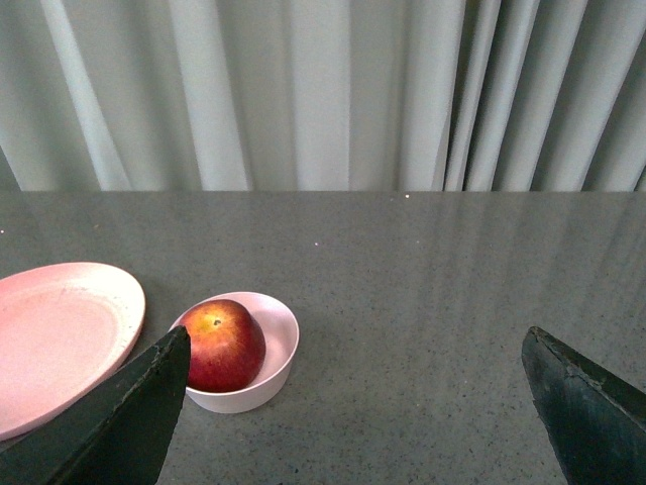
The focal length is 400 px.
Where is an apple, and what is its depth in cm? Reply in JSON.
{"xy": [227, 338], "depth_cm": 33.2}
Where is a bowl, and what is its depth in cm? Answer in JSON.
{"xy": [277, 320], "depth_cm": 40.4}
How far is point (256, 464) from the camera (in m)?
0.311
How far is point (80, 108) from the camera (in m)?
0.624
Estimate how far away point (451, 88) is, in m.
0.589
